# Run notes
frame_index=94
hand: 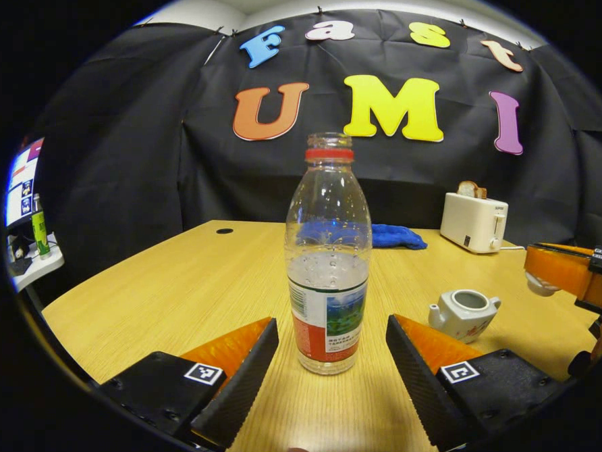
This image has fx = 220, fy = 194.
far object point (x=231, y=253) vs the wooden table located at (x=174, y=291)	point (x=231, y=253)
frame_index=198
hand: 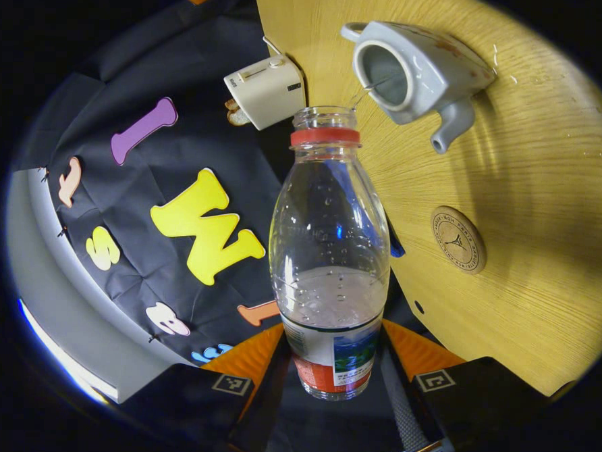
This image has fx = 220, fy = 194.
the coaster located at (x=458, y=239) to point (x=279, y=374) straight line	25.6 centimeters
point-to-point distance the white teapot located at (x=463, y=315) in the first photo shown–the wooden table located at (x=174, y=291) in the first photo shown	38.5 centimeters
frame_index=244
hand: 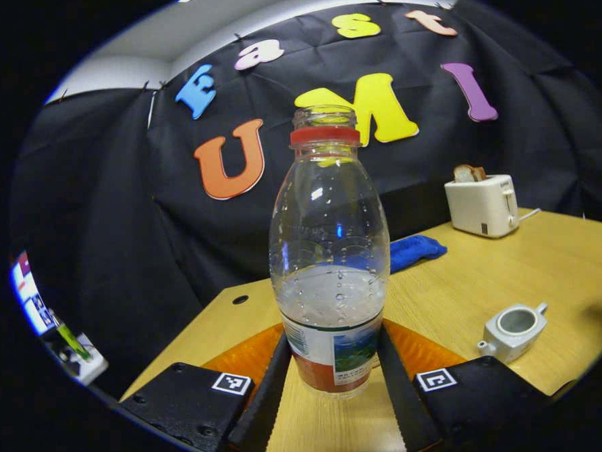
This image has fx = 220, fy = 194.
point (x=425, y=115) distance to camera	51.5 centimeters
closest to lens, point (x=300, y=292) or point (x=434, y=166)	point (x=300, y=292)
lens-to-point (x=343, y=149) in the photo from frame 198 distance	8.3 centimeters
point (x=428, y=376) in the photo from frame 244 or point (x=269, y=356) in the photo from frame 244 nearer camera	point (x=428, y=376) in the photo from frame 244
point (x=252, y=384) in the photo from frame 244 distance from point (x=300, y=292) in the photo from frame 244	5.0 centimeters
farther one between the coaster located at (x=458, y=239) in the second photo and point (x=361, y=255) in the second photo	the coaster located at (x=458, y=239) in the second photo
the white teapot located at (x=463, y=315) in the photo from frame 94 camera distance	14.4 centimeters
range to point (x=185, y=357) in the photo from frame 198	84.9 centimeters
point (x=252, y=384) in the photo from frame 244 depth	6.2 centimeters
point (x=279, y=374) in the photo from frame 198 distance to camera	8.4 centimeters
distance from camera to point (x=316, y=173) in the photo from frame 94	11.6 centimeters
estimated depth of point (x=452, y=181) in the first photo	56.8 centimeters
